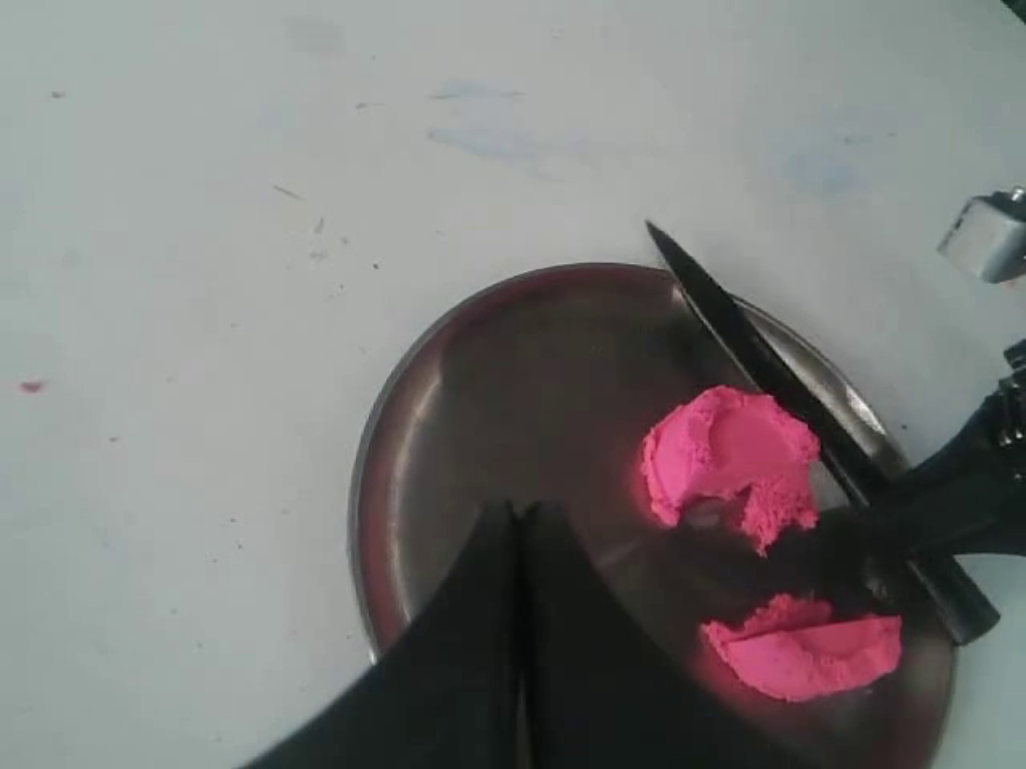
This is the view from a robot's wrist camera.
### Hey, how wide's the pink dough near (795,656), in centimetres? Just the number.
4.4

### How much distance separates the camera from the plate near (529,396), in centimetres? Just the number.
36.6

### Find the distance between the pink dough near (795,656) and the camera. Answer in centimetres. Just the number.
30.0

